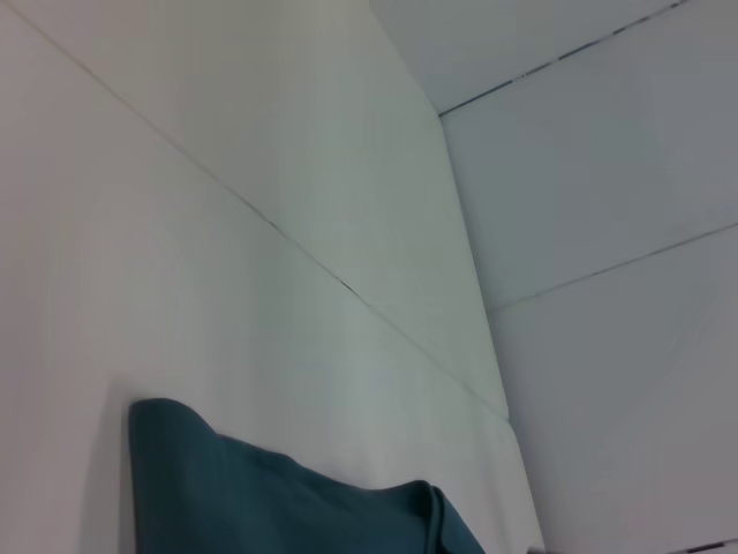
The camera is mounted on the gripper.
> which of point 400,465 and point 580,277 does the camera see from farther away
The farther one is point 580,277.
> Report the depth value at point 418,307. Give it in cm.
Roughly 76.0 centimetres from the viewpoint.
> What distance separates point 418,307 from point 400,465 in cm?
About 22.9 centimetres.
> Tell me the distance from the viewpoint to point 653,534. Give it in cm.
Approximately 84.9 centimetres.
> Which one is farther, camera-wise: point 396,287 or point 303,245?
Point 396,287 is further away.
